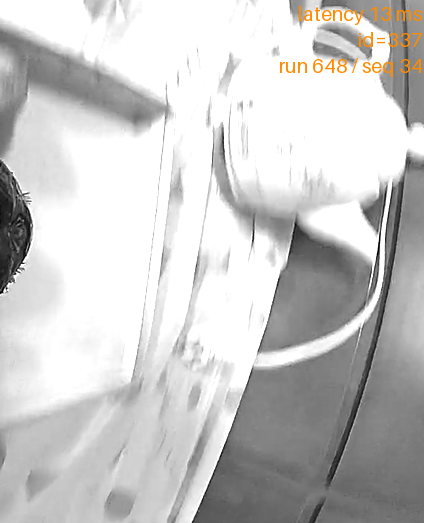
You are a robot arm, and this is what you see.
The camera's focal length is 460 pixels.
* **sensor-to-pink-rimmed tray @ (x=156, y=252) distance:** 29.6 centimetres
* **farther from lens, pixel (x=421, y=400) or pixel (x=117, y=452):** Pixel (x=421, y=400)
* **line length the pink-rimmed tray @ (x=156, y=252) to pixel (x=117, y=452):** 17.3 centimetres
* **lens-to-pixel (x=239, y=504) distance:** 49.0 centimetres
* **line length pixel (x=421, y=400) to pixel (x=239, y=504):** 23.6 centimetres
